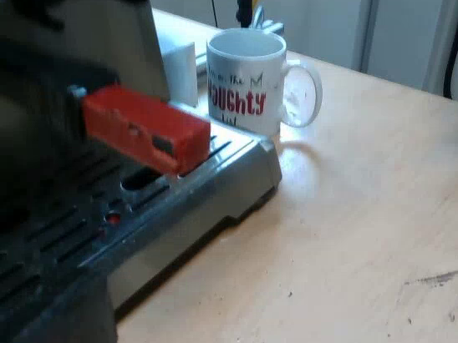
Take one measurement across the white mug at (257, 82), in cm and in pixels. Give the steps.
Real span ≈ 11.3 cm
Endpoints: (208, 82), (320, 82)
Apparent span = 320 - 208 = 112 px
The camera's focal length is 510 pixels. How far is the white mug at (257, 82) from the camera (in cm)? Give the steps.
Depth = focal length × real span / apparent span = 510 × 11.3 / 112 = 51.5 cm
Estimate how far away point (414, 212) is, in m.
0.456
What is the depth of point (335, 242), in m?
0.418
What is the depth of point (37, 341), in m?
0.089
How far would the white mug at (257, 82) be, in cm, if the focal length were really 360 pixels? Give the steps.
Depth = focal length × real span / apparent span = 360 × 11.3 / 112 = 36.3 cm
